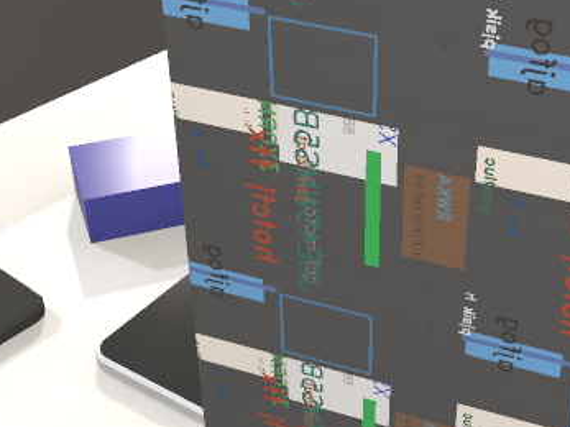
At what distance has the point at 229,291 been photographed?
0.949 feet

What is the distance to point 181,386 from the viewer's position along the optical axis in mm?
472

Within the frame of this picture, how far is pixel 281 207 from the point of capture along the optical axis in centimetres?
26.6

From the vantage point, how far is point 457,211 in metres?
0.25

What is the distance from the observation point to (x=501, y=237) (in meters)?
0.24

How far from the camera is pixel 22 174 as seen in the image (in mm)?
618

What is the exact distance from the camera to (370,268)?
0.871 ft

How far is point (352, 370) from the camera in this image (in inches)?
11.30
